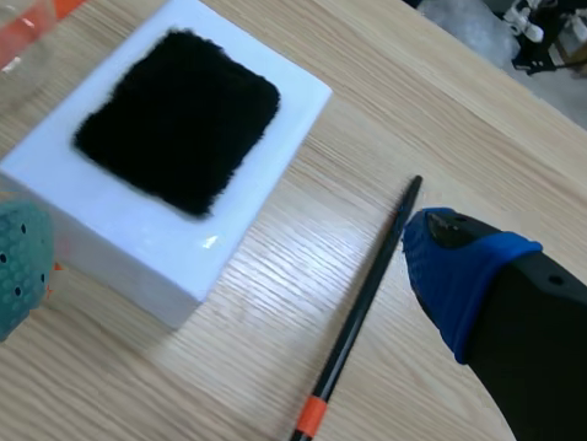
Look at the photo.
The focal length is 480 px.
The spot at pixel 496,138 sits 17.2 inches from the camera.
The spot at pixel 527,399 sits 3.3 inches from the camera.
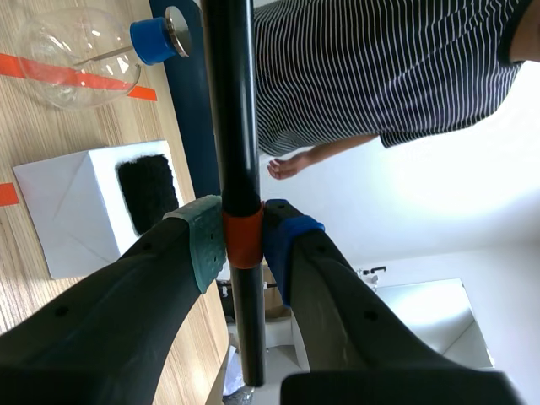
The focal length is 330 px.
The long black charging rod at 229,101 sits 3.4 inches from the camera.
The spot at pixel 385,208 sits 81.9 inches from the camera.
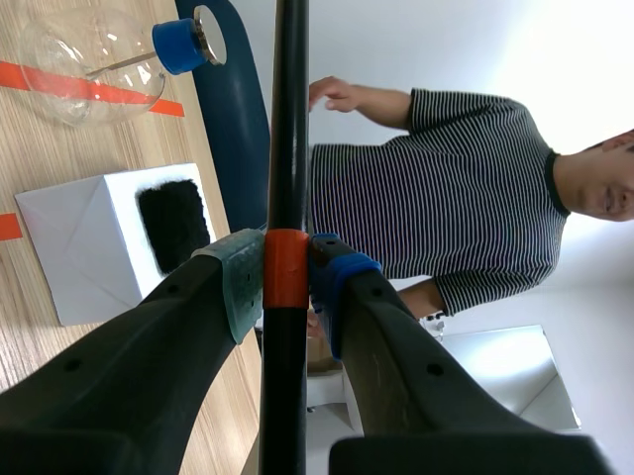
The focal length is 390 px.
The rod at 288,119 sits 4.7 inches from the camera.
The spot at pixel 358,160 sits 32.4 inches from the camera.
